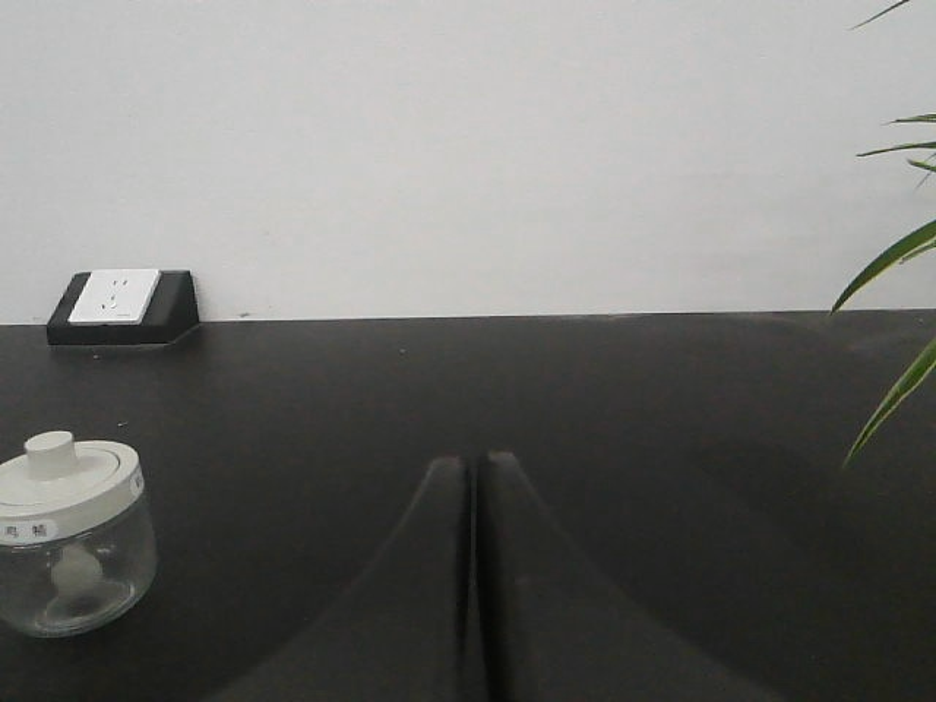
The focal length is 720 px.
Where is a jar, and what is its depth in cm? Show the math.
Position in the image: (76, 527)
Edge pixels: (78, 442), (78, 632)
Size in the image = 632 - 442 = 190 px
Physical size ≈ 10.3 cm
Depth = focal length · physical size / size in the image = 720 · 10.3 / 190 = 39.0 cm
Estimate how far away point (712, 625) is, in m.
0.380
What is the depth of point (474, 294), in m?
0.906
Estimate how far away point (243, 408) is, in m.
0.662
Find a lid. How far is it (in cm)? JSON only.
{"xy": [63, 489], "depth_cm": 37.1}
